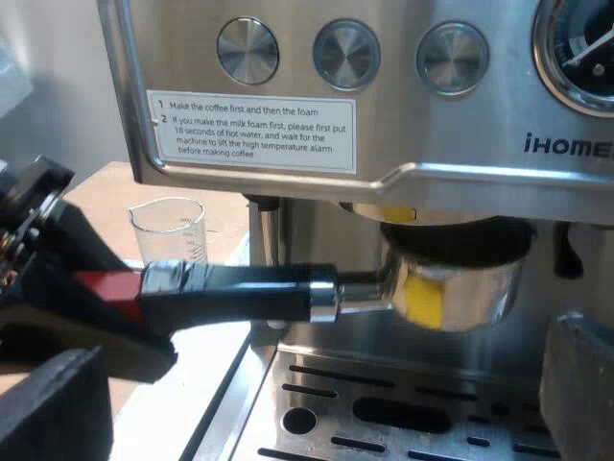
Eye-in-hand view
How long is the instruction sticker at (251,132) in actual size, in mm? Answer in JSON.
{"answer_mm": 70}
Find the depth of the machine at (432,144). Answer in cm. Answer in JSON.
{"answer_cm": 18.2}
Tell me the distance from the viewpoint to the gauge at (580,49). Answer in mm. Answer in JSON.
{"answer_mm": 161}
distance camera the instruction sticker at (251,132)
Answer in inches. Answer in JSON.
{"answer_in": 7.6}
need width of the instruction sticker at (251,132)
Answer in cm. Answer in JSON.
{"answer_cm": 2.5}
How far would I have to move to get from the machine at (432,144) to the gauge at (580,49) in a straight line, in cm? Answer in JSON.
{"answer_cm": 4.7}
